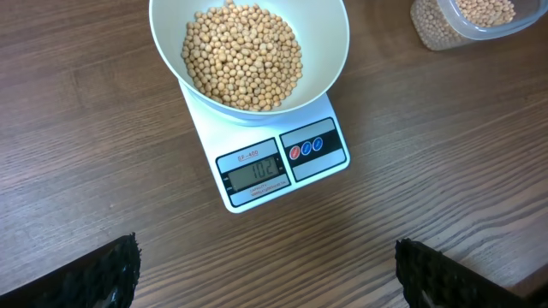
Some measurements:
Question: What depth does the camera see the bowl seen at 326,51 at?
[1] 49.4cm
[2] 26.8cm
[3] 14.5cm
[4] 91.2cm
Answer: 2

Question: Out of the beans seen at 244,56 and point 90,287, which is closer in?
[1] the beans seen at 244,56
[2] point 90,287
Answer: 2

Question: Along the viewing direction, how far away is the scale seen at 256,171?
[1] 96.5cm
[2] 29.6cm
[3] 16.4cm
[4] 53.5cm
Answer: 2

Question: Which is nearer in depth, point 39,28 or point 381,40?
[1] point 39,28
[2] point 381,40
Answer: 1

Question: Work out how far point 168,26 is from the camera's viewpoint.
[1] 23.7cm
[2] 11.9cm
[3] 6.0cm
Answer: 1

